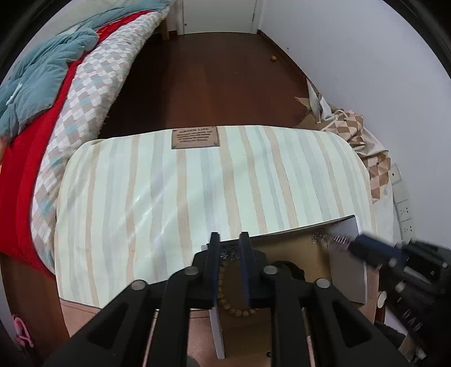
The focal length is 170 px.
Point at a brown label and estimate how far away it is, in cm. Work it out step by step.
Location: (193, 137)
Edge pixels: (171, 139), (218, 136)
Size in pixels = sqrt((218 - 171)**2 + (139 - 136)**2) = 47 px
Real size ~ 7.5 cm
Distance from the camera = focal length * real size / size in pixels = 170 * 7.5 / 47 = 27.1 cm
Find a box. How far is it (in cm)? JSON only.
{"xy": [237, 336], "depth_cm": 16.9}
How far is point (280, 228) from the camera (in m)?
0.23
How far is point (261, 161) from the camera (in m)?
0.26
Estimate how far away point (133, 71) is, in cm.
100.6
